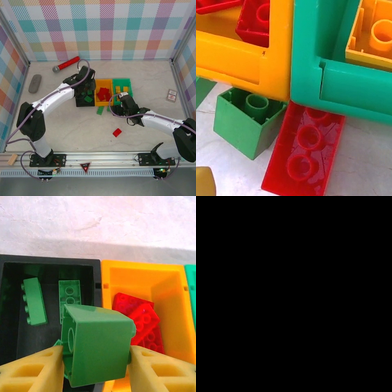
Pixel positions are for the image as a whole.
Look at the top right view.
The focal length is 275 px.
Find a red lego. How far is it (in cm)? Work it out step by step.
Location: (304, 153)
Edges: (275, 145), (333, 163)
Apparent size = sqrt((333 - 275)^2 + (163 - 145)^2) = 61 px
Physical size: about 3.2 cm
Distance = focal length * physical size / apparent size = 275 * 3.2 / 61 = 14.4 cm
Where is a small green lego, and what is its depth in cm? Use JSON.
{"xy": [249, 122], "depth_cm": 14.3}
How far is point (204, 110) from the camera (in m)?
0.18
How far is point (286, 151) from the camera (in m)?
0.14
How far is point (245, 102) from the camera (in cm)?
16.1
